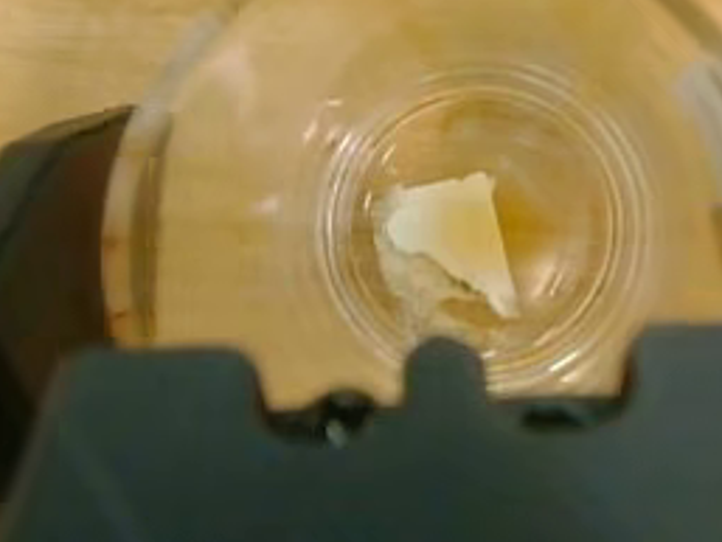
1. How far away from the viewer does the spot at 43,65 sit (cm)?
about 18.4 centimeters
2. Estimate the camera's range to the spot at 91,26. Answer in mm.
about 181 millimeters
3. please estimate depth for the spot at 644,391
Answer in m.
about 0.054 meters
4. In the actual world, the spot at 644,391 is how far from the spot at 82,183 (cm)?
about 7.4 centimeters
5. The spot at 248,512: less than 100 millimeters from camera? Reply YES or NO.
YES
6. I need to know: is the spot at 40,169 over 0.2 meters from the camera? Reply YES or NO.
NO
